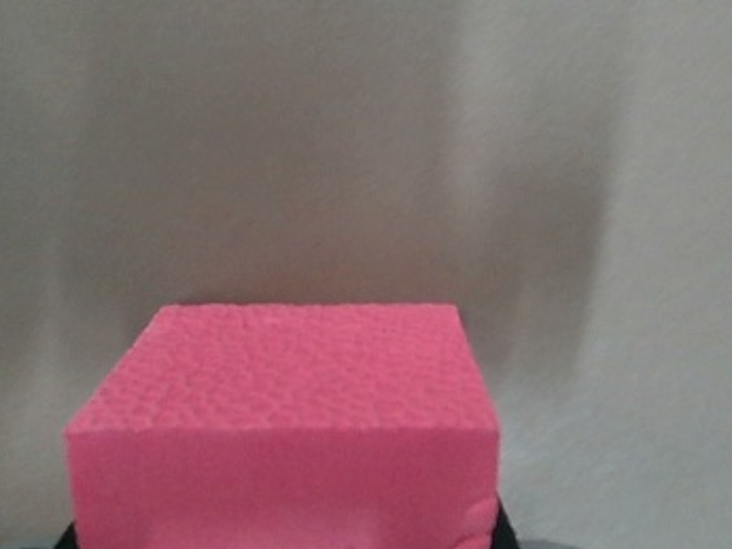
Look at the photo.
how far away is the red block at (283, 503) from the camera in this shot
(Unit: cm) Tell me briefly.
From where the picture was taken, the red block at (283, 503) is about 11.3cm away.
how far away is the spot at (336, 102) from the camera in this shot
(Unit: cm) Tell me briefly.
From where the picture was taken, the spot at (336, 102) is about 16.0cm away.
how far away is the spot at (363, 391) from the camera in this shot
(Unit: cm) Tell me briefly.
From where the picture was taken, the spot at (363, 391) is about 12.3cm away.
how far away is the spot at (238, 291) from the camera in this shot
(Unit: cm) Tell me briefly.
From where the picture was taken, the spot at (238, 291) is about 17.1cm away.
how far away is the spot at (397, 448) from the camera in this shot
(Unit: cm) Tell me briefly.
From where the picture was taken, the spot at (397, 448) is about 11.1cm away.
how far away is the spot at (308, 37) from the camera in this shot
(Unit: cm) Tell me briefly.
From where the picture was taken, the spot at (308, 37) is about 15.7cm away.
